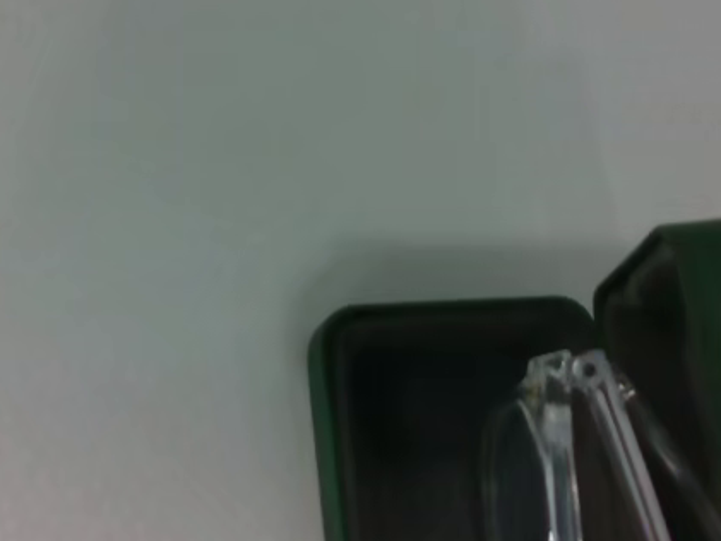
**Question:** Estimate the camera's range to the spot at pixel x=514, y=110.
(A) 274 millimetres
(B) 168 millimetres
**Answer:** (A)

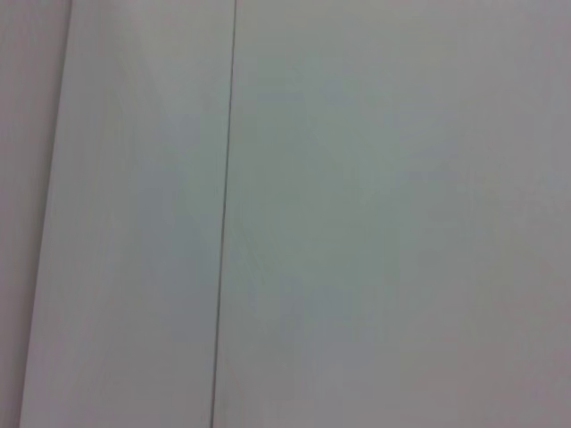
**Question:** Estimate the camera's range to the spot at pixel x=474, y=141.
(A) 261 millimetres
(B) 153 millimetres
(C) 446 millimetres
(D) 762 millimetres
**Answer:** (C)

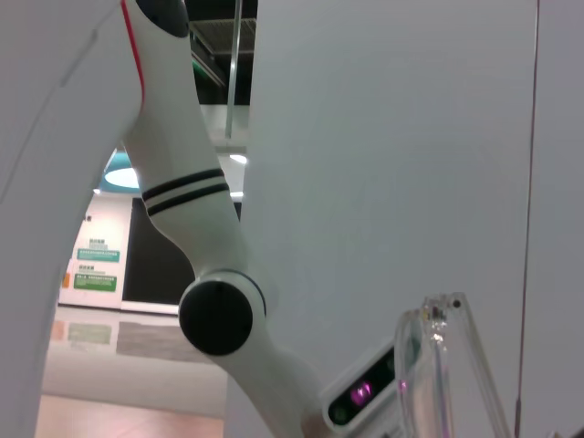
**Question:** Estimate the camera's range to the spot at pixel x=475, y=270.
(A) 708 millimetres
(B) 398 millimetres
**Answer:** (A)

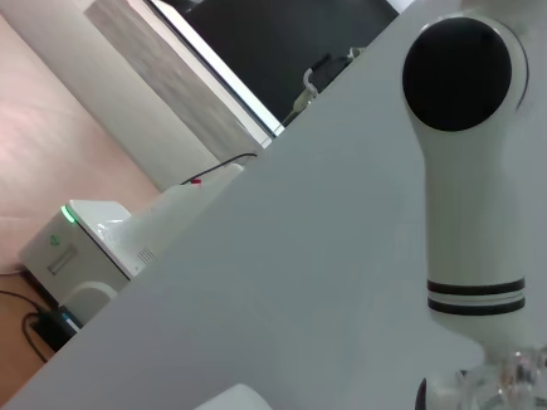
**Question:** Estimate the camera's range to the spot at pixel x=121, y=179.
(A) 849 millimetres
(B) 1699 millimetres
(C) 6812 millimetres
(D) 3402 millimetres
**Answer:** (D)

